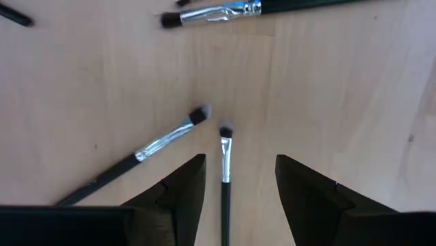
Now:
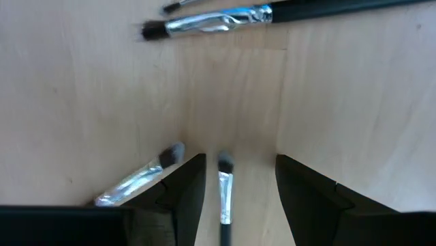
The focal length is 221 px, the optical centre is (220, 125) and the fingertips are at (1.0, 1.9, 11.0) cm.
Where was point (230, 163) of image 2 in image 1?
[230, 128]
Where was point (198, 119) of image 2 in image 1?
[204, 92]
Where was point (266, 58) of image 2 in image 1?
[257, 42]
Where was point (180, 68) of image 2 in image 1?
[190, 51]
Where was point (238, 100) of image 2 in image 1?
[236, 76]
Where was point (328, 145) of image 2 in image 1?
[306, 116]
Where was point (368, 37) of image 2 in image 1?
[337, 27]
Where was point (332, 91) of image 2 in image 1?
[310, 71]
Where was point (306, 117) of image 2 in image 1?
[290, 92]
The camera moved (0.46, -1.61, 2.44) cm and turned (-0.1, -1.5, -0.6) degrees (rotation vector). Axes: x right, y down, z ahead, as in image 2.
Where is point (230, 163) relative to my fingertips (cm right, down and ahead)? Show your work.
Same point in image 1: (230, 128)
Lens distortion: small
Without the rotation = (230, 128) rotated by (0.1, 1.5, 0.6) degrees = (236, 128)
Disparity in y = 128 - 163 = -35 px
Pixels from centre = 128 - 125 = 3 px
Depth = (focal length · move down - pixels from centre · move ahead) / disparity = (221 · (-1.61) - 3 · 2.44) / (-35) = (-355.81 - 7.32) / (-35) = -363.13 / (-35) = 10.4 cm
Right of the camera = (x - centre x) · depth / focal length = (230 - 220) · 10.4 / 221 = 0.5 cm
Down from the camera = (y - centre y) · depth / focal length = (163 - 125) · 10.4 / 221 = 1.8 cm
Offset = (right, down, depth) - fingertips = (0.5, 1.8, 10.4) - (1.0, 1.9, 11.0) = (-0.5, -0.1, -0.6) cm
Is that point where the fingertips would close? yes
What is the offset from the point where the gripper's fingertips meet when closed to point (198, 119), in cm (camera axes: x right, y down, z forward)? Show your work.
Same point in image 1: (204, 92)
Lens distortion: small
Without the rotation = (204, 92) rotated by (0.1, 1.5, 0.6) degrees = (210, 92)
Disparity in y = 92 - 119 = -27 px
Pixels from centre = 92 - 125 = -33 px
Depth = (focal length · move down - pixels from centre · move ahead) / disparity = (221 · (-1.61) - (-33) · 2.44) / (-27) = (-355.81 - (-80.52)) / (-27) = -275.29 / (-27) = 10.2 cm
Right of the camera = (x - centre x) · depth / focal length = (198 - 220) · 10.2 / 221 = -1.0 cm
Down from the camera = (y - centre y) · depth / focal length = (119 - 125) · 10.2 / 221 = -0.3 cm
Offset = (right, down, depth) - fingertips = (-1.0, -0.3, 10.2) - (1.0, 1.9, 11.0) = (-2.0, -2.2, -0.8) cm
Is that point where the fingertips would close? no
